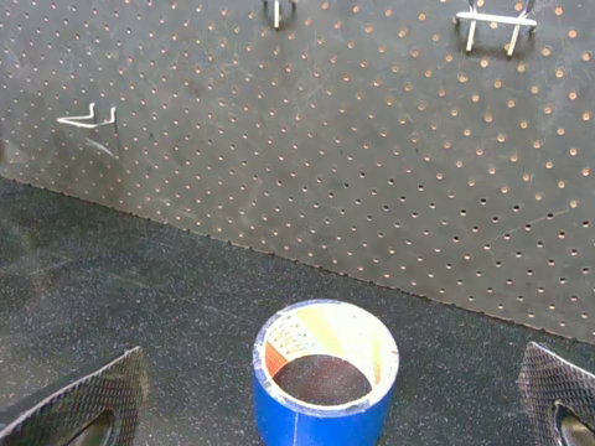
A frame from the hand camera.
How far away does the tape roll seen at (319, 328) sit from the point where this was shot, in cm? Somewhere near 29.3 centimeters.
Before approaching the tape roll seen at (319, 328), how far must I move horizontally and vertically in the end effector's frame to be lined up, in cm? Move the gripper 1.4 centimeters left and 13.0 centimeters down.
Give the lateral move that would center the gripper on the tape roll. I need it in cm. That's 1.4 centimeters left.
